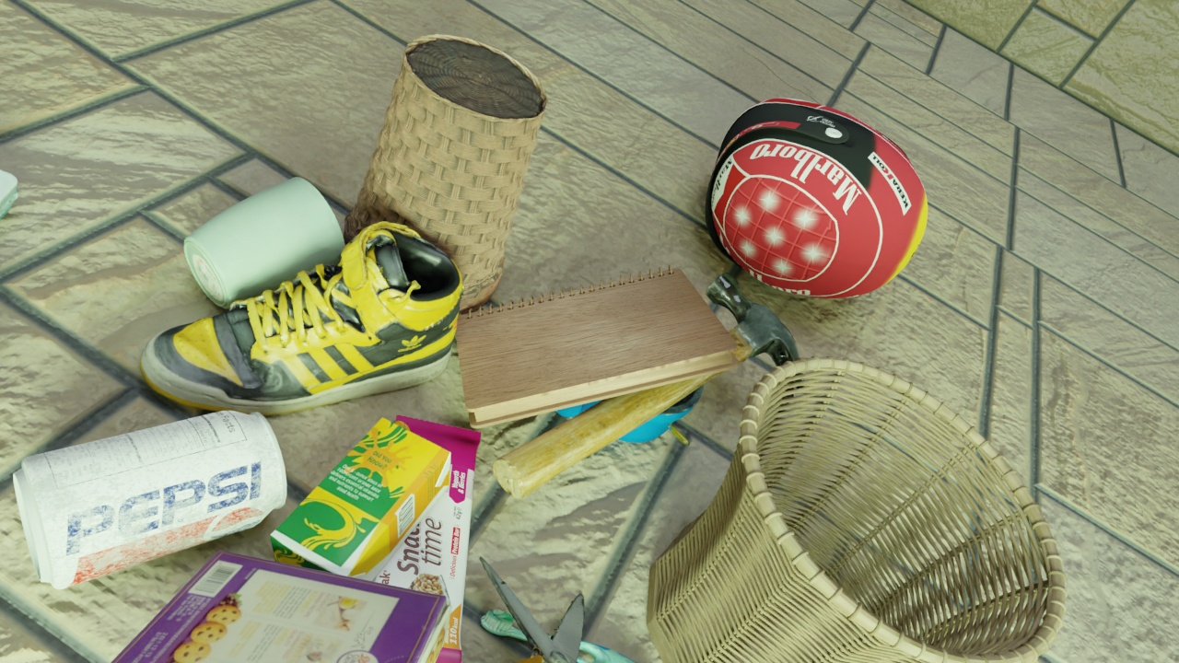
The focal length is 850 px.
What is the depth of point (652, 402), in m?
0.678
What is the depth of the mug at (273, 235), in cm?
69.8
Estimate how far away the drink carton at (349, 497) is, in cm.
57.3
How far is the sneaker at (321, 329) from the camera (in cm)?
63.5
